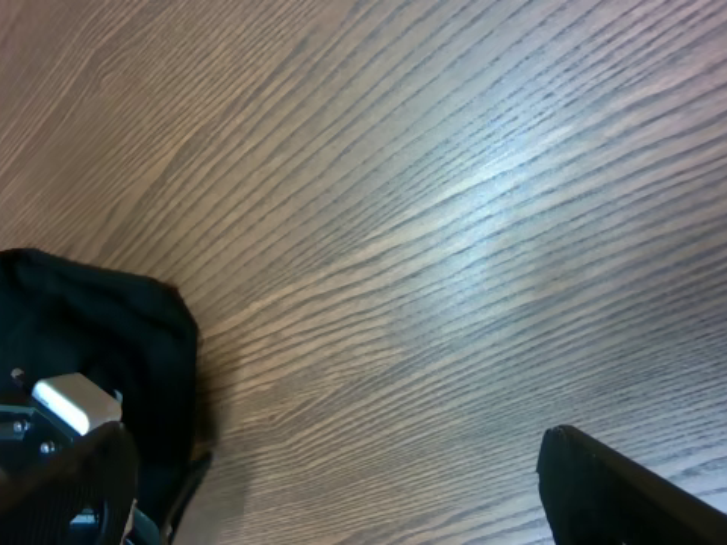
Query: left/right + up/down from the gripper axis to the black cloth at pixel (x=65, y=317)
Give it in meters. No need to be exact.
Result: left: 0.21 m; down: 0.12 m
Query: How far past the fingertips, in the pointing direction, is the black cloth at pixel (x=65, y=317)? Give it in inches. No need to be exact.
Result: 10 in
